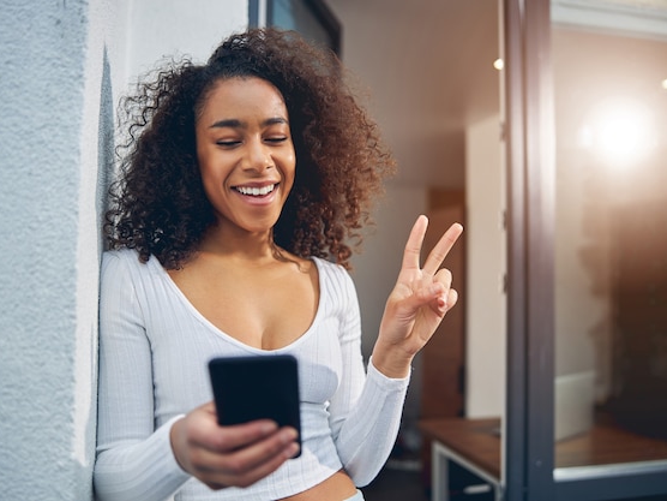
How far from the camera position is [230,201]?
2.88 feet

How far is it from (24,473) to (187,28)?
910 mm

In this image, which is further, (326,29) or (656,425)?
(656,425)

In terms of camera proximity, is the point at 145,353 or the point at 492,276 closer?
the point at 145,353

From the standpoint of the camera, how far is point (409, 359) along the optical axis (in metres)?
0.92

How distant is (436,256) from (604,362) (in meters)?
1.99

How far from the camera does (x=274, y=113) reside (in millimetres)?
880

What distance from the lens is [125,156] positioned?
994 millimetres

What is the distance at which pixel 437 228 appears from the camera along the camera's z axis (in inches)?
193

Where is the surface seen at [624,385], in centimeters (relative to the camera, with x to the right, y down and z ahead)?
(139, 64, 262)

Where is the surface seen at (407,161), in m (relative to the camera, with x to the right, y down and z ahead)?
(0.65, -0.78, 4.76)

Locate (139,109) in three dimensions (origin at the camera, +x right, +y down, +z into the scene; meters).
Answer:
(-0.36, -0.26, 1.01)

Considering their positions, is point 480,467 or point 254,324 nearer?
point 254,324

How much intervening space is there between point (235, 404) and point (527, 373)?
1295 millimetres

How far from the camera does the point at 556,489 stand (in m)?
1.70

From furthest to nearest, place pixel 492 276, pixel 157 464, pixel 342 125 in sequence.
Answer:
pixel 492 276 > pixel 342 125 > pixel 157 464

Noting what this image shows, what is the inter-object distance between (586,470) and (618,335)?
3.44 ft

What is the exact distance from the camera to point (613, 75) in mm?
2210

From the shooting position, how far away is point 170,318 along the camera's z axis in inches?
32.4

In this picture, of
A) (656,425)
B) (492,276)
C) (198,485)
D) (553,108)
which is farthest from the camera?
(492,276)

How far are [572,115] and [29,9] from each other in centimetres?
190

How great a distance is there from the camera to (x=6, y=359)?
0.72 meters

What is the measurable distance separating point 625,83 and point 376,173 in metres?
1.64
